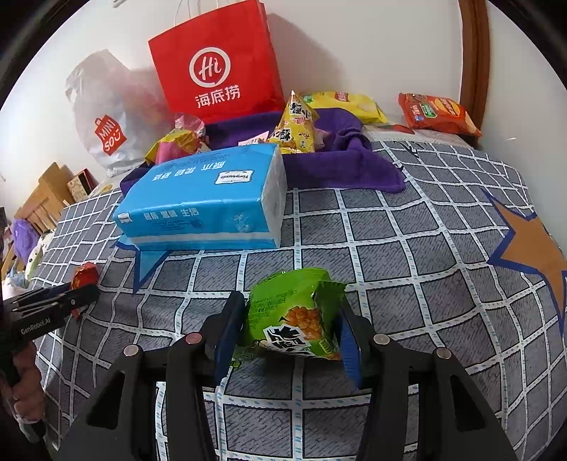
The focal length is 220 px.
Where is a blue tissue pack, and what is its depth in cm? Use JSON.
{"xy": [223, 199], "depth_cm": 13.6}
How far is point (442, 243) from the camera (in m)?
0.146
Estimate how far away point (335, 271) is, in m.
0.151
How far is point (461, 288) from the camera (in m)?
0.118
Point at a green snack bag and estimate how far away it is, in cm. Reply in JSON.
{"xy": [294, 306], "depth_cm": 8.4}
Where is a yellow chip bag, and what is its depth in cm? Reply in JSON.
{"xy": [294, 133], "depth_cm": 22.1}
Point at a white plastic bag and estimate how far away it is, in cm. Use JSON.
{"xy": [119, 119], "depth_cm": 30.2}
